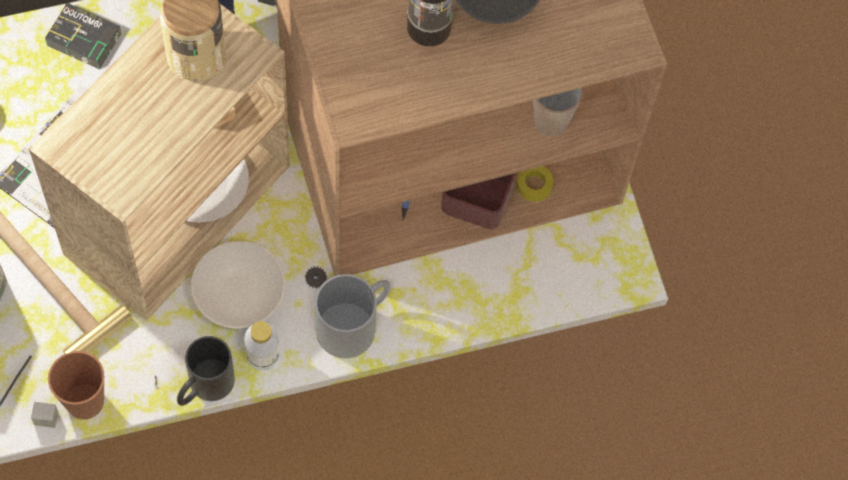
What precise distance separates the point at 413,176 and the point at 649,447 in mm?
1201

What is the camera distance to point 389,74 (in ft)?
8.78

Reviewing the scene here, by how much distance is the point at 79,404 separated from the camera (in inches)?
112.30

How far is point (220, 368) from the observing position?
298.8 centimetres

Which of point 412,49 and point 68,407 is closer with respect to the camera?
point 412,49

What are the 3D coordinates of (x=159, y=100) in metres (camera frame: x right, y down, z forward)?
(-0.359, -0.189, 2.744)

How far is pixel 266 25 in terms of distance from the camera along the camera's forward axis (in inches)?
126.69

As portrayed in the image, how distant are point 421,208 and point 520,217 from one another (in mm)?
152

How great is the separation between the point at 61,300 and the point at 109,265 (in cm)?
13.9

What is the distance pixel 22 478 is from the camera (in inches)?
149.58

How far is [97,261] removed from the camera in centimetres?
293.6

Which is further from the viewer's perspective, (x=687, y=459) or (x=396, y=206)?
(x=687, y=459)

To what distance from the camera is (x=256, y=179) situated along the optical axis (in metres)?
3.11

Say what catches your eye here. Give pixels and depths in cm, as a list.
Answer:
- bottle [262, 346]: 291.8 cm
- box [83, 36]: 316.5 cm

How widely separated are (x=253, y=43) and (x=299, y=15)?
10.9 centimetres

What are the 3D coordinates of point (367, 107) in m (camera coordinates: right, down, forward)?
(-0.074, -0.174, 2.655)

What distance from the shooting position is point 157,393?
2.97 meters
